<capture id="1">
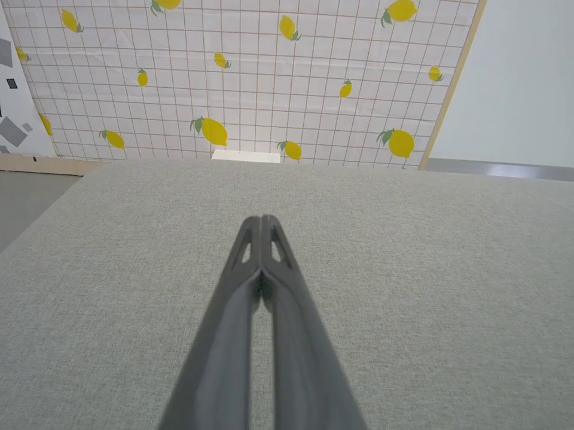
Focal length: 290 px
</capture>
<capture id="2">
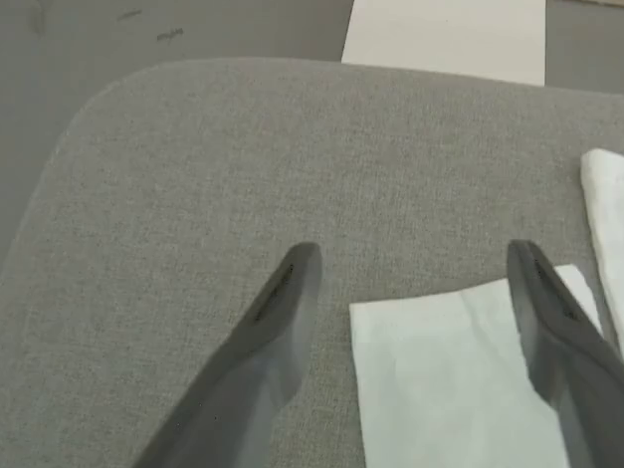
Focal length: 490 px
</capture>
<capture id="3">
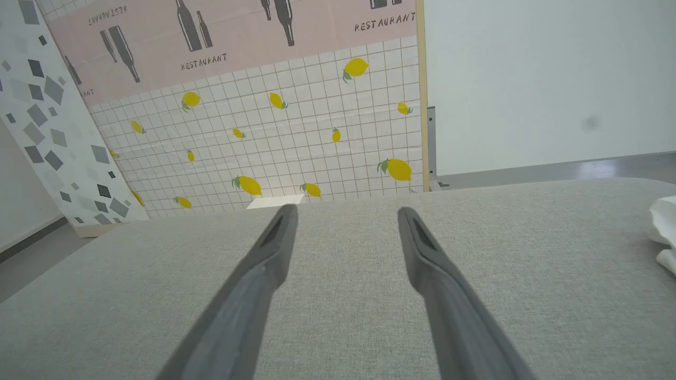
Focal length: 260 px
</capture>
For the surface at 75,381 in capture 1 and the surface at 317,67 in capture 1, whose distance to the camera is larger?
The surface at 317,67 in capture 1.

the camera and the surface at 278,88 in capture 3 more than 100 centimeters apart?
No.

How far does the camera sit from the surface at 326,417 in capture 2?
About 20.4 centimeters.

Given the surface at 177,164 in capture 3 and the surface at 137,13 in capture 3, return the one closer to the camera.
The surface at 137,13 in capture 3.

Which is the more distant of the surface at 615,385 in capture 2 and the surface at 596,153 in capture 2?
The surface at 596,153 in capture 2.

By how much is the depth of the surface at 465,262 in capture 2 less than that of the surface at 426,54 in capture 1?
59.5 centimeters.

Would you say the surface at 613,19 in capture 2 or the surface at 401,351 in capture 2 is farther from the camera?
The surface at 613,19 in capture 2.

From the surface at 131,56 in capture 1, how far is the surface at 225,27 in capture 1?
About 28.7 centimeters.

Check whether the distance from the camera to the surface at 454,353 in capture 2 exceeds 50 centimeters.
No.

